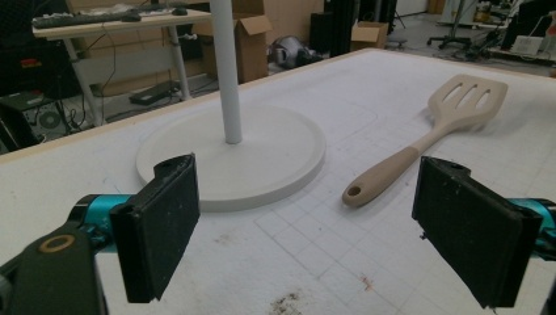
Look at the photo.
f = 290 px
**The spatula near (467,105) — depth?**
359 mm

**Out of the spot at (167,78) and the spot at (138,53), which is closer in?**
The spot at (138,53)

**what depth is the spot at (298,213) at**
245 mm

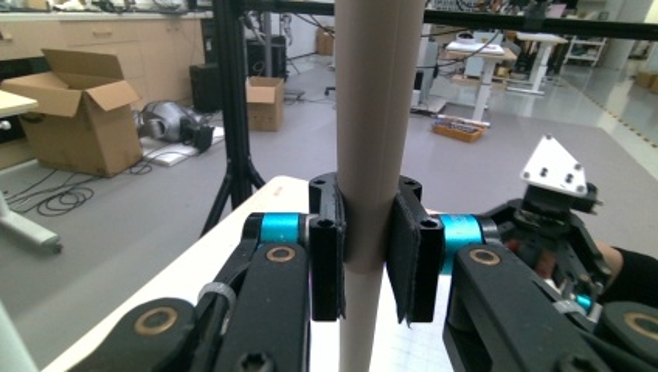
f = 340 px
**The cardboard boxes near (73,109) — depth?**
1699 mm

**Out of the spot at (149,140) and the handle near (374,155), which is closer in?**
The handle near (374,155)

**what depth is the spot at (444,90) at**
4131 mm

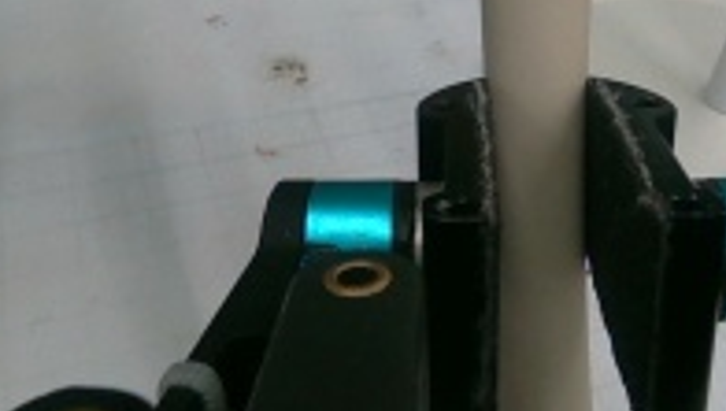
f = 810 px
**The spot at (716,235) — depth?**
68 mm

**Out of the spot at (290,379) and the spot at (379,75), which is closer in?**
The spot at (290,379)

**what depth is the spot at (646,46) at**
377 mm

